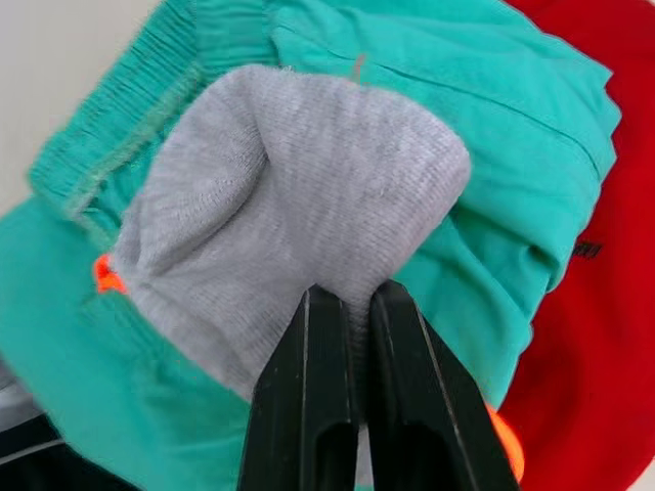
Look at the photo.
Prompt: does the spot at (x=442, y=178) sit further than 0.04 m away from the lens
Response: yes

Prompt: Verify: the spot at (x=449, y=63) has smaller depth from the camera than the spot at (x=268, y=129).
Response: no

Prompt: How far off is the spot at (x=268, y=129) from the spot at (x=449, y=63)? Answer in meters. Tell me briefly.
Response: Just about 0.067 m.

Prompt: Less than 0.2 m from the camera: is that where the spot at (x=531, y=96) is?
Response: yes

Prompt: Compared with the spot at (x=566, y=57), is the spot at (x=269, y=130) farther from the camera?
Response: no

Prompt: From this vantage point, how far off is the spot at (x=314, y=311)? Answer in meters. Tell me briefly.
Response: Looks like 0.074 m.

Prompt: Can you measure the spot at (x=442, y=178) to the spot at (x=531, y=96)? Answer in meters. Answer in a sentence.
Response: I'd say 0.064 m.

